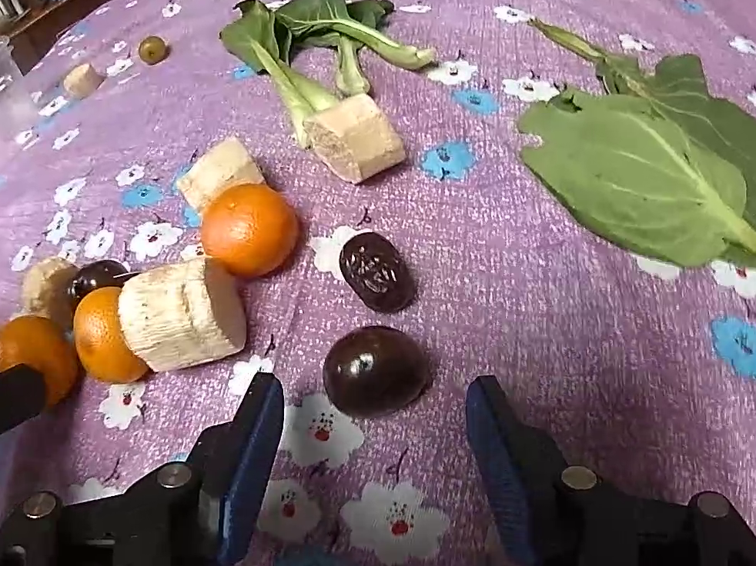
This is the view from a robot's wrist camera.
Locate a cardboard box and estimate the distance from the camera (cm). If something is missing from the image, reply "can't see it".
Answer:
can't see it
